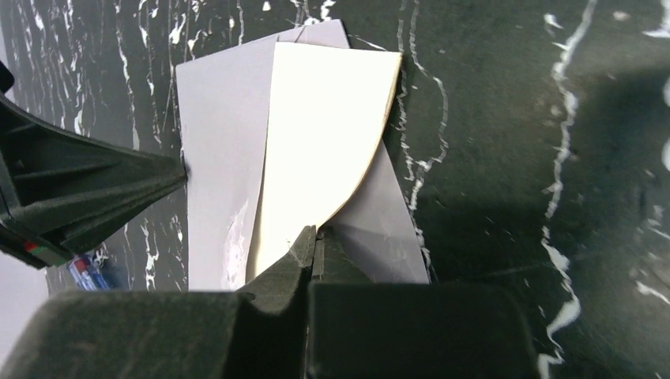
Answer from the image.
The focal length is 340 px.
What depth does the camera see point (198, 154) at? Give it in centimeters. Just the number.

21.0

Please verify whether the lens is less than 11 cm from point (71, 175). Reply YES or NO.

NO

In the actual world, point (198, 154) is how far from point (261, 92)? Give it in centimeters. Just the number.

6.8

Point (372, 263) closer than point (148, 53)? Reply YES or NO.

YES

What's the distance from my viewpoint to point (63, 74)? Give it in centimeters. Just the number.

34.2

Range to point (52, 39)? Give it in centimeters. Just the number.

34.6

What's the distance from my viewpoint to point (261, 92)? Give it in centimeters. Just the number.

16.8

